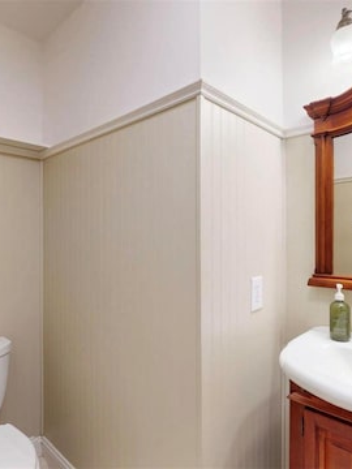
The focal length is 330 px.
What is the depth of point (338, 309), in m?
1.278
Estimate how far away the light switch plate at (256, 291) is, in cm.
138.7
